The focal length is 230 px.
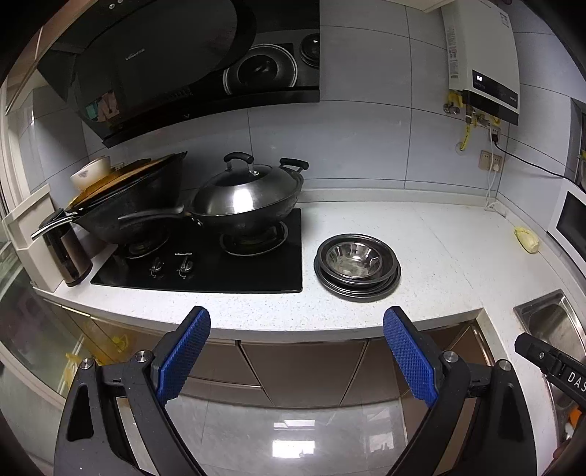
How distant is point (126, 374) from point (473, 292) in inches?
20.16

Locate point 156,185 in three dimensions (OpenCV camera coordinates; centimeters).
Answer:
(-32.4, -14.4, 43.2)

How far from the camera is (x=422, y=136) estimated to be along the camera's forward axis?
2.097ft

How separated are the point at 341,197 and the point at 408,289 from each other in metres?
0.456

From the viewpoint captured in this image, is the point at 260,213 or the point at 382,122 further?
the point at 382,122

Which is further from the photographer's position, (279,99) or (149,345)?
(279,99)

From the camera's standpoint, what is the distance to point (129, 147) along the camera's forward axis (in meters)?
0.664

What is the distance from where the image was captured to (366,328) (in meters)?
0.305

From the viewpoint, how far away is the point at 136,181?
0.382 meters

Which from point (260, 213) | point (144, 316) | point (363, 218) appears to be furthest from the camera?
point (363, 218)

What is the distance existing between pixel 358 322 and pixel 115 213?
0.538 metres

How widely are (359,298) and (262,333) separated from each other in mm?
163

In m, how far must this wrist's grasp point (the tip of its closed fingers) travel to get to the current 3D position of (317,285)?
0.252

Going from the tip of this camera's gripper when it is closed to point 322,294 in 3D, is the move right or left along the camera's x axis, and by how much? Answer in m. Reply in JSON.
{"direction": "right", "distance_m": 0.047}

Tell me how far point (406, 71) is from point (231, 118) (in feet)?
2.072

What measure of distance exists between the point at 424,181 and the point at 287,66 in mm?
645

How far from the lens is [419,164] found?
70.2 cm

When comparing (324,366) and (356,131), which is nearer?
(324,366)

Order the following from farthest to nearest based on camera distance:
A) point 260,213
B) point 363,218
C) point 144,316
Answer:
point 363,218, point 260,213, point 144,316

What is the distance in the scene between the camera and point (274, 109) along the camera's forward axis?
24.61 inches

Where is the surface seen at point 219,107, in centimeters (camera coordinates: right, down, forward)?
(-22.6, -41.9, 54.0)

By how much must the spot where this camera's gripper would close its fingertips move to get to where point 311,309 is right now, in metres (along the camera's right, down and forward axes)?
(0.027, 0.062, 0.204)

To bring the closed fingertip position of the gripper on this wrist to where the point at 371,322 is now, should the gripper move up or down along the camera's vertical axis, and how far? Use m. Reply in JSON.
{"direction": "down", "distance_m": 0.080}

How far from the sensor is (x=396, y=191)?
731 mm

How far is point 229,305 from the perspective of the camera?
1.113 ft

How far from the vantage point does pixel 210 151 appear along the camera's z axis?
2.305ft

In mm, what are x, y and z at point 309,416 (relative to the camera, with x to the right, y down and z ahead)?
(68, 777, 791)
